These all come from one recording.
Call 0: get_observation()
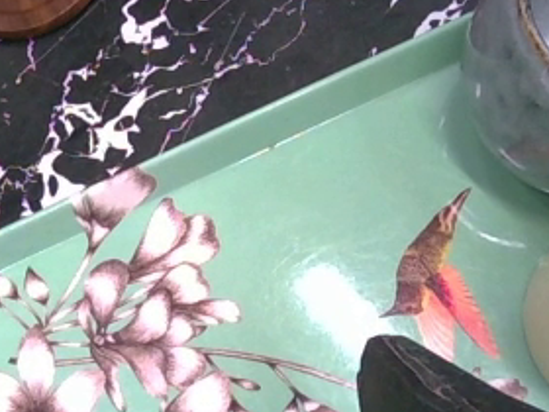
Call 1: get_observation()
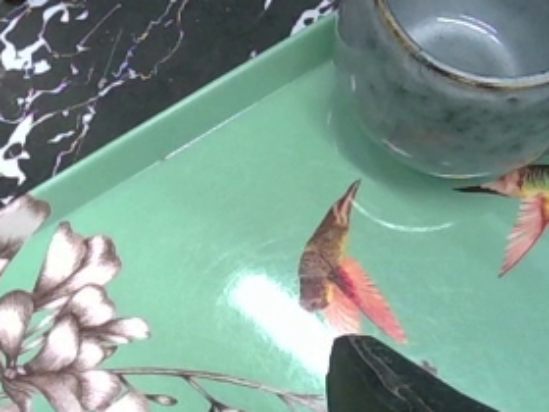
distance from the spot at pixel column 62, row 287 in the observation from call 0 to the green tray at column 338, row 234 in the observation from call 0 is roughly 0.121 m
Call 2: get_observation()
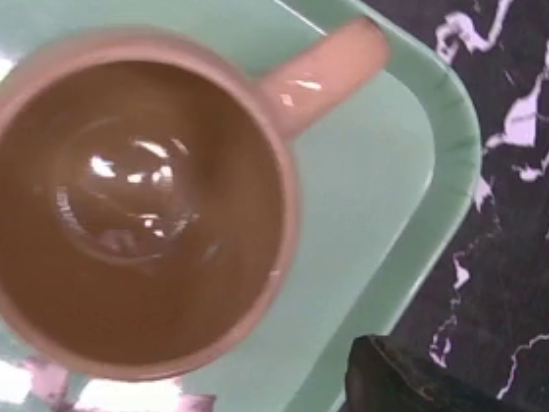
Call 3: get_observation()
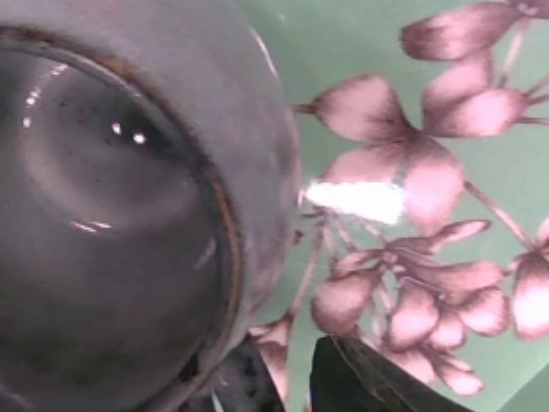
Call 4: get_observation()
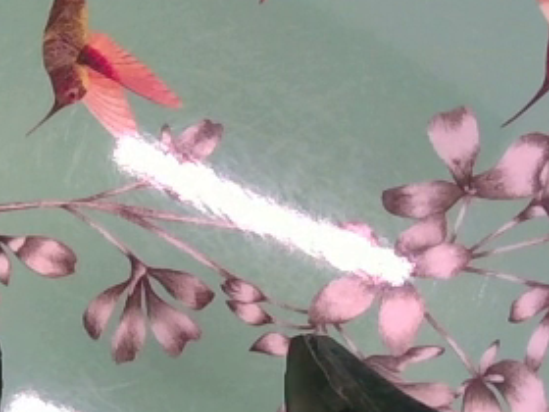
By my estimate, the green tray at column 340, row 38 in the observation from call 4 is 0.276 m from the camera.
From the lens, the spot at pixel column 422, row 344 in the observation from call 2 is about 0.316 m away.
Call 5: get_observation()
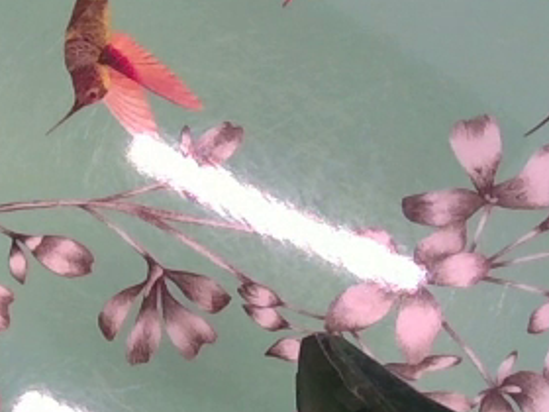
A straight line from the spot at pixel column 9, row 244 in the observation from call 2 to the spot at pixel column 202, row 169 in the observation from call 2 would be 0.074 m long.
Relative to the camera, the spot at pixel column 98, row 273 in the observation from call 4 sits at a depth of 0.263 m.
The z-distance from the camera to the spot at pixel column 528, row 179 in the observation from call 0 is 0.296 m.
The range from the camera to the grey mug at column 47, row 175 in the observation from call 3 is 0.180 m.
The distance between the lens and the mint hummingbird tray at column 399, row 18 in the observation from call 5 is 0.276 m.
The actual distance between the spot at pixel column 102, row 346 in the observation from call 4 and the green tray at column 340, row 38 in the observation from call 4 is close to 0.135 m.
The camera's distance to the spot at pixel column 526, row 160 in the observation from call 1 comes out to 0.282 m.
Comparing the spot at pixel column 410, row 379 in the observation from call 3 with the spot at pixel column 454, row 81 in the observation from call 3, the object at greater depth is the spot at pixel column 454, row 81 in the observation from call 3.
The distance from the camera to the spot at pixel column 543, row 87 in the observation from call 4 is 0.279 m.
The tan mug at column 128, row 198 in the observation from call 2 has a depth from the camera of 0.267 m.
